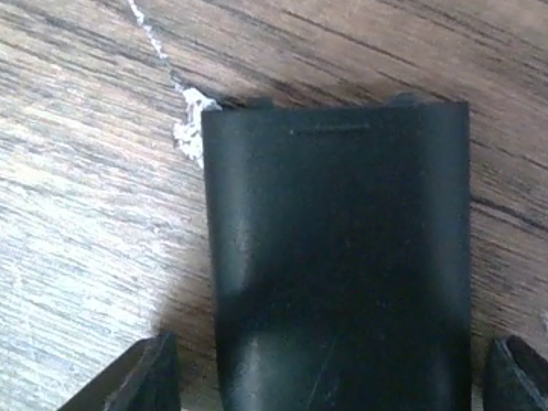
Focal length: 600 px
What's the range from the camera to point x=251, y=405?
about 0.090m
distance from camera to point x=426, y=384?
about 0.086m
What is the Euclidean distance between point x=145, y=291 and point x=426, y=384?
about 0.047m
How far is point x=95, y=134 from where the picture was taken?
about 0.095m
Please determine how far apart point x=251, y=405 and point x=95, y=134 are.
about 0.047m
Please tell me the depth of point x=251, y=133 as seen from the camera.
about 0.081m
